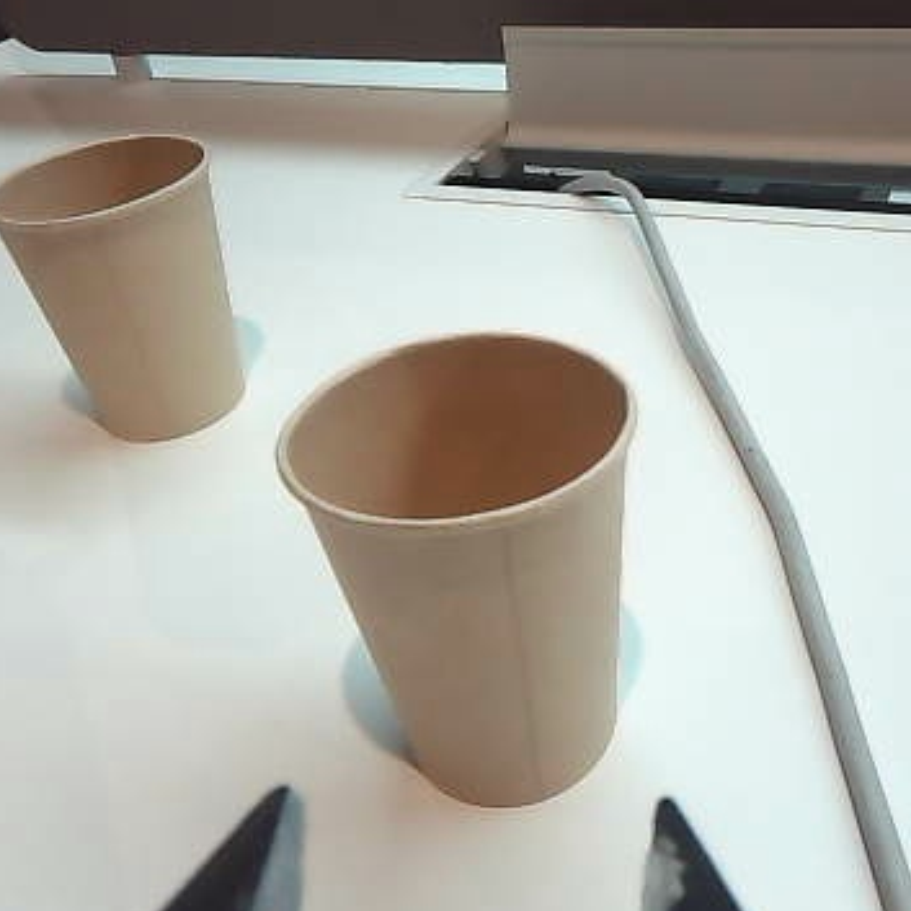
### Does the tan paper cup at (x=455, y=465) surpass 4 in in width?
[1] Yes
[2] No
2

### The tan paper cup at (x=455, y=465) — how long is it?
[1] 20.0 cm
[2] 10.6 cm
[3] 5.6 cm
2

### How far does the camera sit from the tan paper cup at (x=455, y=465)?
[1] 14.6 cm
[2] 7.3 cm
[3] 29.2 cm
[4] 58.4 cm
3

